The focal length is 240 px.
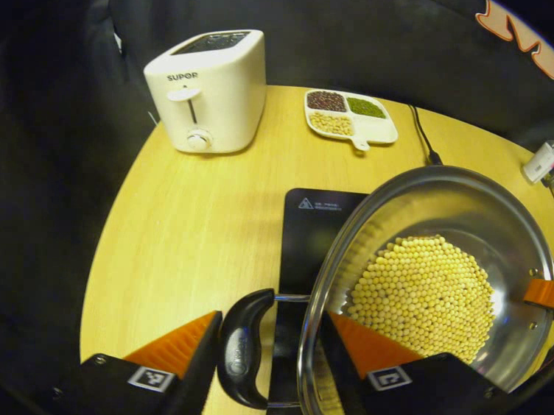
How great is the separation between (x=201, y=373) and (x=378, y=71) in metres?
0.549

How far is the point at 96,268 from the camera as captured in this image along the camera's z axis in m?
0.224

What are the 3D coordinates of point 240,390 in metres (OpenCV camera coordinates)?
(-0.019, 0.108, 0.086)

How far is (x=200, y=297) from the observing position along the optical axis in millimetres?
217

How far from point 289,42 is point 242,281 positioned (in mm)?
461

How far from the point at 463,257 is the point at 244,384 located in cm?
23.7

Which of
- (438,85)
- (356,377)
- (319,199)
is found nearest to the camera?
(356,377)

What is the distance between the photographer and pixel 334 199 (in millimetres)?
231

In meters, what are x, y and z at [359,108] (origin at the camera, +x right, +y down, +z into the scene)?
(0.152, -0.211, 0.384)

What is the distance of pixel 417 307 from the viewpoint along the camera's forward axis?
161 mm

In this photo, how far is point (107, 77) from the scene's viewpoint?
31.4 centimetres

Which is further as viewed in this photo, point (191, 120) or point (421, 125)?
point (421, 125)

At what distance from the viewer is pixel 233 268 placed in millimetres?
236

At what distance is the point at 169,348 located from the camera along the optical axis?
0.286ft

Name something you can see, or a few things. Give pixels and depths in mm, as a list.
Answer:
- worktop (183,229): 260 mm
- induction cooktop (308,243): 209 mm
- toaster (208,90): 226 mm

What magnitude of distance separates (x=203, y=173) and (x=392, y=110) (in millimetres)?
400

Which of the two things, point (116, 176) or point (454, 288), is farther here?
point (116, 176)

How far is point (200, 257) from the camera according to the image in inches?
9.52
